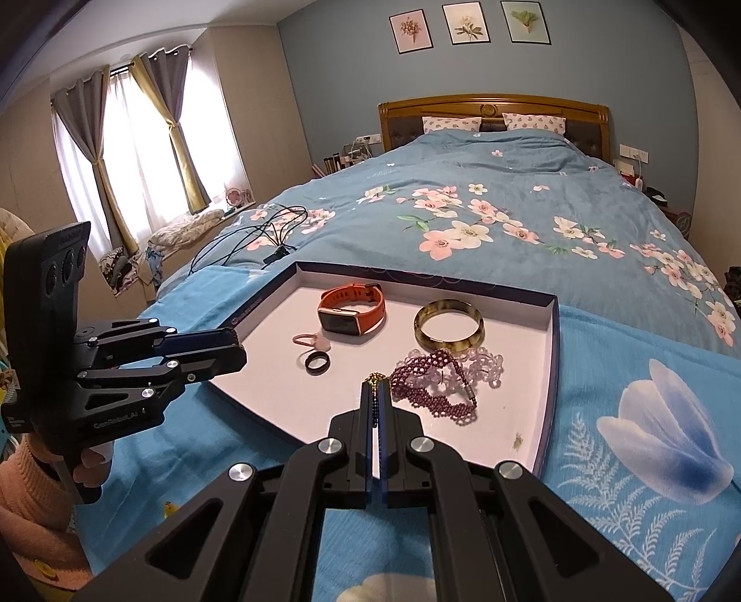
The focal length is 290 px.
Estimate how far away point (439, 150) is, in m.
1.41
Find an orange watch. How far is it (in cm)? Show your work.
Pixel: (338, 320)
Edges: (317, 310), (385, 309)
Span in the image = √((385 - 317)² + (310 - 309)²) = 68 px
Actual span ≈ 6.3 cm
Depth = focal length · actual span / span in the image = 290 · 6.3 / 68 = 26.9 cm
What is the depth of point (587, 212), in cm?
62.5
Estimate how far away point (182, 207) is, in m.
2.00
